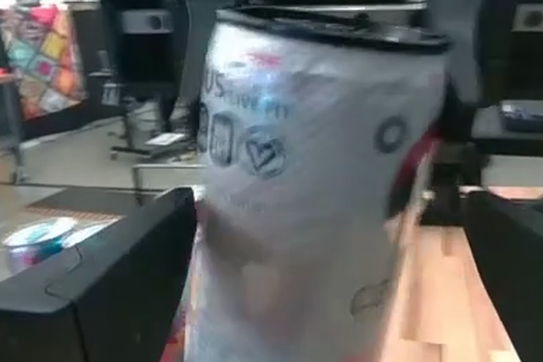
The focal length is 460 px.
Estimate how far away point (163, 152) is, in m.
4.340
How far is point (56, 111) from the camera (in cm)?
540.4
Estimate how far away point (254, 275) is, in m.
0.097
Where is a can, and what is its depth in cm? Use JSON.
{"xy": [324, 87], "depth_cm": 8.3}
